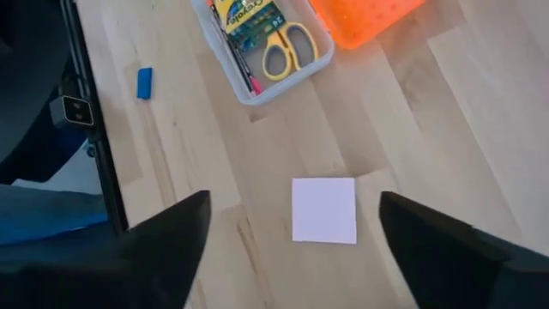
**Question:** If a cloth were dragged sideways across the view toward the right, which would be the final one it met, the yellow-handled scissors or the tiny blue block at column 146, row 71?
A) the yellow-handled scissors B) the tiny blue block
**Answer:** A

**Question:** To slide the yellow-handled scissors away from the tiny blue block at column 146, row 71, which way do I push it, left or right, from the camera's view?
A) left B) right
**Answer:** B

